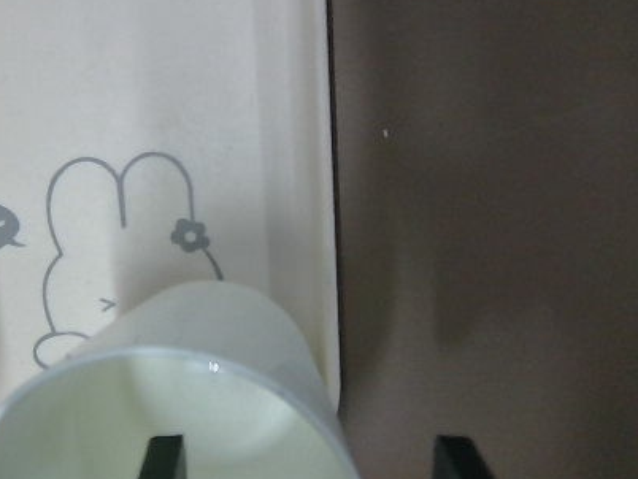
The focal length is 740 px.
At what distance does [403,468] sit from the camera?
225mm

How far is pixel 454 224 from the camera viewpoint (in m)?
0.209

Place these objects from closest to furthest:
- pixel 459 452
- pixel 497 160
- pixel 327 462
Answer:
pixel 459 452
pixel 327 462
pixel 497 160

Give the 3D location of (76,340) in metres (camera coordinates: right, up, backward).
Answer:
(-0.071, -0.030, -0.213)

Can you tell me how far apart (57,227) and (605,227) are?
0.503 ft

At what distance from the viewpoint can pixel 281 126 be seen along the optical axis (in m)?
0.200

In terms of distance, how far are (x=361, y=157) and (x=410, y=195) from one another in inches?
0.69

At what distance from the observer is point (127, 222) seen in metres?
0.205

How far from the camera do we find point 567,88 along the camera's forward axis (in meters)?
0.201

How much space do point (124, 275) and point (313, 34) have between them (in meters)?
0.086

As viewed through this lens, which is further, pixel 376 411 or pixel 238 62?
pixel 376 411

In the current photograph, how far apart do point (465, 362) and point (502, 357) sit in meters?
0.010

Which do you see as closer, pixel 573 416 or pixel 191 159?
pixel 191 159

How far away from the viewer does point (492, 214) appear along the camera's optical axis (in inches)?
8.21

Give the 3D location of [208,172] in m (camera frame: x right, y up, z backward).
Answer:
(-0.031, 0.019, -0.202)

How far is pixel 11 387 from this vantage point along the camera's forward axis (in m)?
0.216

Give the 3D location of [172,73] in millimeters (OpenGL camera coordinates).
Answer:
(-40, 45, -196)

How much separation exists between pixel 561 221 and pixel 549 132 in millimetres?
25

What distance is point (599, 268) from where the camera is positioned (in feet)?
0.698

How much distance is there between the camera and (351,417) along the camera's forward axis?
0.221 meters

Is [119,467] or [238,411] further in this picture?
[238,411]

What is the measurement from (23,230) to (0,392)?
0.051m

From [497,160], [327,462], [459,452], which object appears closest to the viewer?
[459,452]
